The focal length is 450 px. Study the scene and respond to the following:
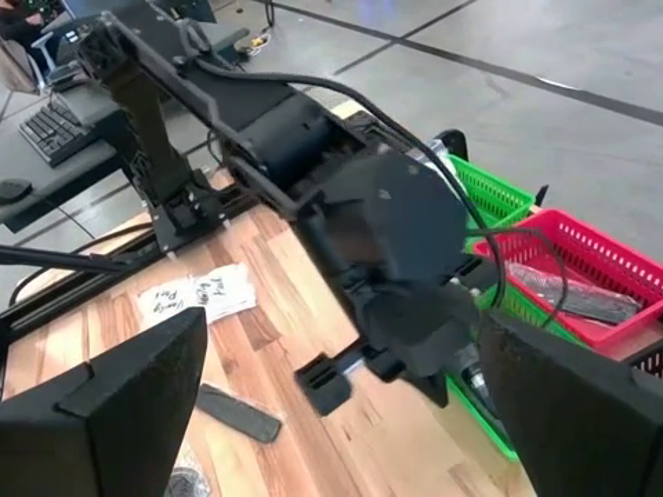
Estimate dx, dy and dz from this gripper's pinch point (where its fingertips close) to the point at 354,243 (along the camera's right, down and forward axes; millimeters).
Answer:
(10, -22, 153)

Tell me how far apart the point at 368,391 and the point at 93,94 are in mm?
1028

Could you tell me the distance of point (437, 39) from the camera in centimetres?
303.2

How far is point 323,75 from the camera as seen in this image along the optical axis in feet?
10.237

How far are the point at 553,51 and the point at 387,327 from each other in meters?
2.710

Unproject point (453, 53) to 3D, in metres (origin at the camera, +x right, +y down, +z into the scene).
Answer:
(0.752, -1.212, 2.826)

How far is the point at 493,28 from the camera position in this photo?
291.0cm

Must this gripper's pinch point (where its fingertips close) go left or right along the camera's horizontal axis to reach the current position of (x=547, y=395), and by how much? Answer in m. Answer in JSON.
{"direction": "right", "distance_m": 0.036}

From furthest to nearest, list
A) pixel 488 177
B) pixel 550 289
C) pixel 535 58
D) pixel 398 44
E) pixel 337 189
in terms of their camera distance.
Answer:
pixel 398 44
pixel 535 58
pixel 488 177
pixel 550 289
pixel 337 189

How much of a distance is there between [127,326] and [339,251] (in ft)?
1.605

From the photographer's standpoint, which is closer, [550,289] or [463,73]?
[550,289]

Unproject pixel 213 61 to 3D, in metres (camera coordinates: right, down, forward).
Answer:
(-0.090, -0.143, 0.335)

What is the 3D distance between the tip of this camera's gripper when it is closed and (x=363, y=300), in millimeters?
208

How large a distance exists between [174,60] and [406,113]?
228.5 centimetres

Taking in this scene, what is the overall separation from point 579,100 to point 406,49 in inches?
51.95

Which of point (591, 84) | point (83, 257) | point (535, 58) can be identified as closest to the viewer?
point (83, 257)

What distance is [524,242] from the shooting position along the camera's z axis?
20.03 inches

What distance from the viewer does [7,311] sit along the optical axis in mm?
726

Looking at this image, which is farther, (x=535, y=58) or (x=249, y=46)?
(x=249, y=46)

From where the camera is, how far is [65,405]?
0.190 ft

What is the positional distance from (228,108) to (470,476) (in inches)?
14.14

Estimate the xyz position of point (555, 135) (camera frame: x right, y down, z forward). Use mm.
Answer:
(958, -483, 1983)

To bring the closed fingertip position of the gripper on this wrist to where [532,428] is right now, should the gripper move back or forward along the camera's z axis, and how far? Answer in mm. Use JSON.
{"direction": "back", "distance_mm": 22}

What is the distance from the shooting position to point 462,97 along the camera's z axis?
242.3cm

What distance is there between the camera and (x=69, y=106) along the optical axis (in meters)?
1.099

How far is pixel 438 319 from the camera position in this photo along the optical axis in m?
0.285

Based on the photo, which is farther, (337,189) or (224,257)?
(224,257)
